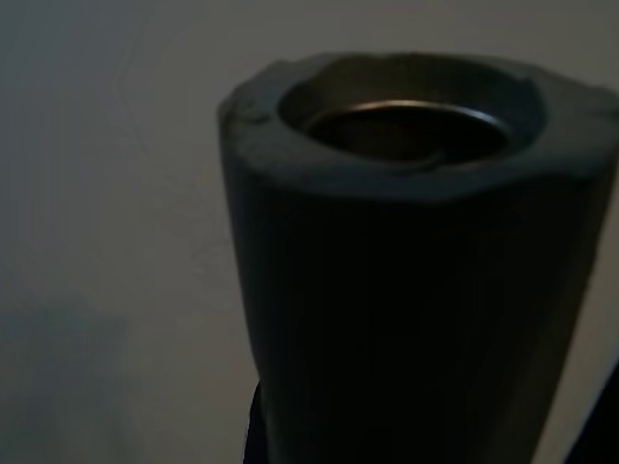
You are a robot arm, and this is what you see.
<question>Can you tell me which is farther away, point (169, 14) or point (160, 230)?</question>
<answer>point (160, 230)</answer>
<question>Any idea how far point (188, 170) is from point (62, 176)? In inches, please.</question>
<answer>7</answer>
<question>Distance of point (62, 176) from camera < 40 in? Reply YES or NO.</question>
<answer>YES</answer>
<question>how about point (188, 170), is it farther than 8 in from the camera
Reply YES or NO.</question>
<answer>YES</answer>
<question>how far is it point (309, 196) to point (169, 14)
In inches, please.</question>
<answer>13</answer>
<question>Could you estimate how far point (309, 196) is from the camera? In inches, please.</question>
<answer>4</answer>
